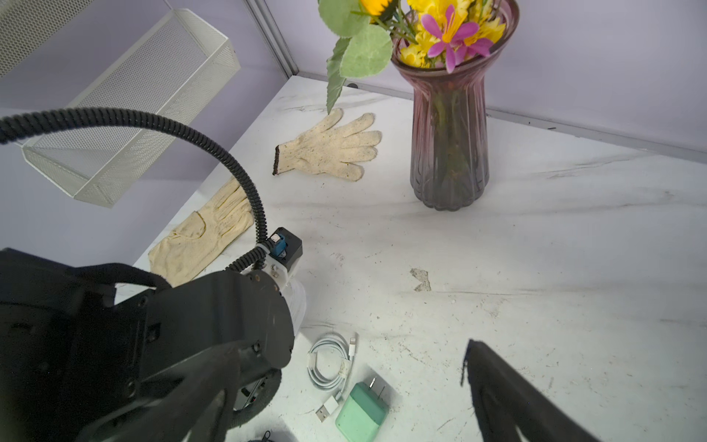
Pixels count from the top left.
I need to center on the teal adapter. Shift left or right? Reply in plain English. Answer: Right, judging by the image.
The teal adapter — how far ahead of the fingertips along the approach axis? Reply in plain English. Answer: About 87 mm, forward only.
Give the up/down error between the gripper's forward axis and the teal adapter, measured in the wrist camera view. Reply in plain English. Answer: 202 mm down in the tool frame.
